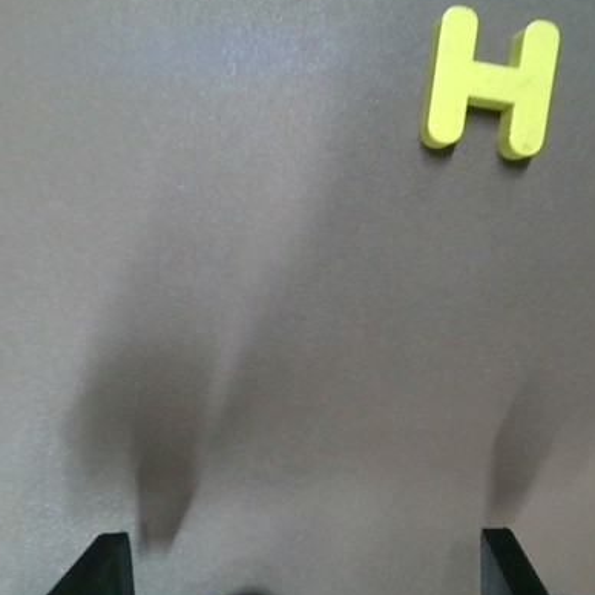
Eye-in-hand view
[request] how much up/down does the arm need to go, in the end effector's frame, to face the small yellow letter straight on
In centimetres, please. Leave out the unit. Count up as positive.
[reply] 11.7
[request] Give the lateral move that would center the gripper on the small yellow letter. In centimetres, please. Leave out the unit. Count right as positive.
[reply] 5.1
